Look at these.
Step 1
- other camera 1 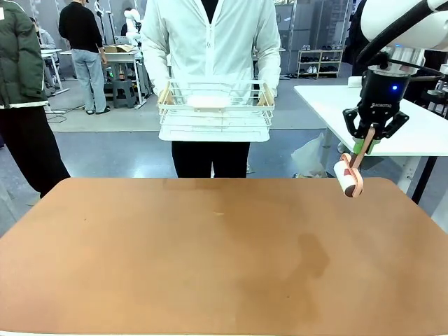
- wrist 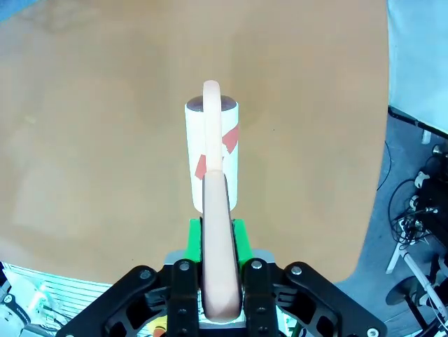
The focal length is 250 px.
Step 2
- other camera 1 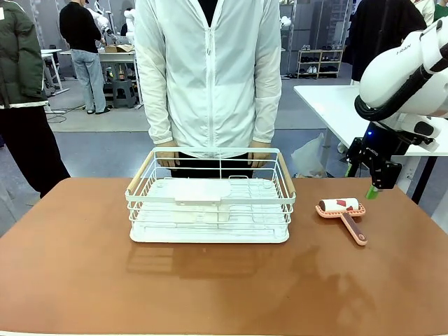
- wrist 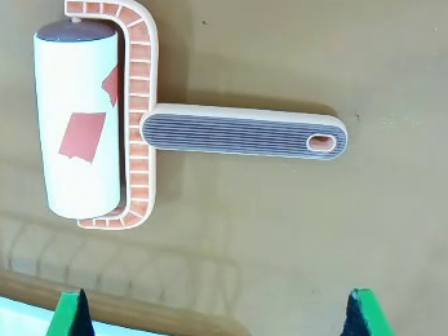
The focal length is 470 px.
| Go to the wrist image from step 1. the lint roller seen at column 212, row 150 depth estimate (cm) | 16.6 |
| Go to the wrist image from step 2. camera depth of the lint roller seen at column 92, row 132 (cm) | 23.7 |
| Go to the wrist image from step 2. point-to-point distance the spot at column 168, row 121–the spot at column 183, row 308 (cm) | 16.6 |
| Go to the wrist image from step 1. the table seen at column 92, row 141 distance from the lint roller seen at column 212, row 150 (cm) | 29.5 |
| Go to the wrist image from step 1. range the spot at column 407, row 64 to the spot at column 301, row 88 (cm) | 45.0 |
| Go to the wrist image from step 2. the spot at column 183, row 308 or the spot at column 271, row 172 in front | spot at column 271, row 172 |
